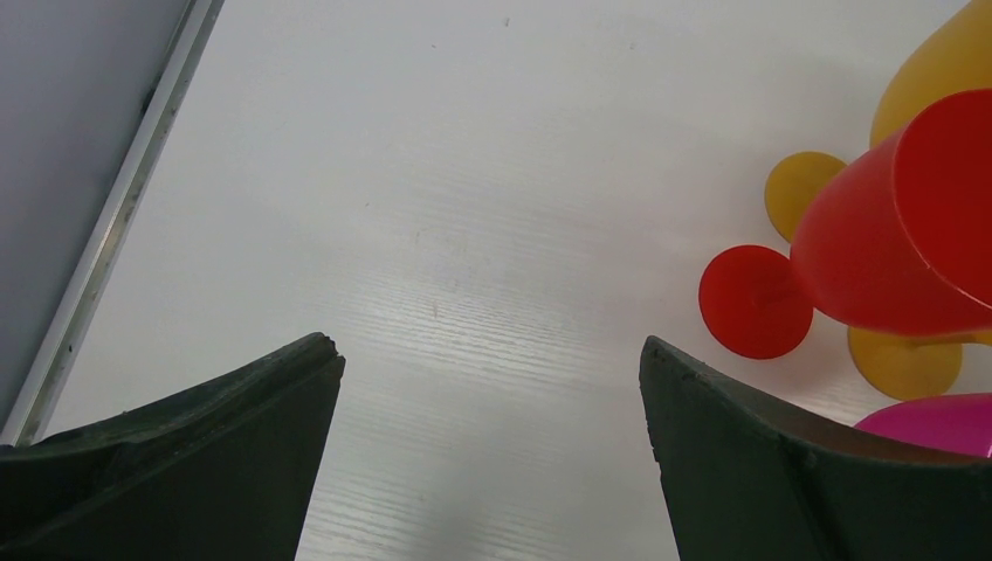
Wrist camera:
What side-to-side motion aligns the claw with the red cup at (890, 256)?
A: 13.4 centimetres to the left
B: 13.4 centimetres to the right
B
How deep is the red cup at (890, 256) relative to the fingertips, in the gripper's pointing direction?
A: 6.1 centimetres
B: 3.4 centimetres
B
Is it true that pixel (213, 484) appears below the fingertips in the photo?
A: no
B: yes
B
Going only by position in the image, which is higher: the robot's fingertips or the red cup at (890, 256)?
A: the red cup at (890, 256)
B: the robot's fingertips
A
